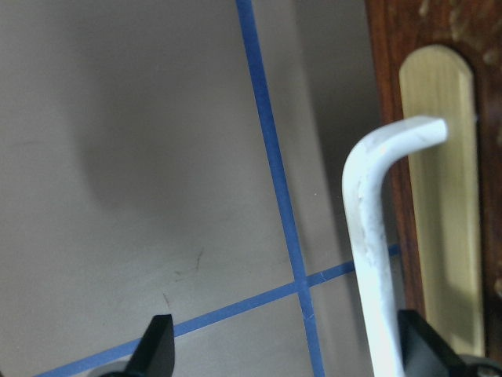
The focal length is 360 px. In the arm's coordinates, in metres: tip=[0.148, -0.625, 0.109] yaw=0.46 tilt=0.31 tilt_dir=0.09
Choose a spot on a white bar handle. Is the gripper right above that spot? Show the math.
White bar handle: pixel (389, 143)
Spot straight below the gripper: (228, 239)
Offset right in the picture ≈ 0.027 m
Offset up in the picture ≈ 0.079 m
Picture right, in the arm's axes = (cos(yaw), sin(yaw)) = (cos(0.46), sin(0.46)) = (0.896, 0.444)
Picture up, in the arm's axes = (-sin(yaw), cos(yaw)) = (-0.444, 0.896)
Move = offset right × picture right + offset up × picture up = 0.027 × (0.896, 0.444) + 0.079 × (-0.444, 0.896) = (-0.011, 0.083) m
New position = tip + move = (0.148, -0.625) + (-0.011, 0.083) = (0.137, -0.542) m
Distance to move = √((-0.011)² + 0.083²) = 0.084 m
Lined up (within 0.02 m)? 0.084 ≥ 0.02, so no
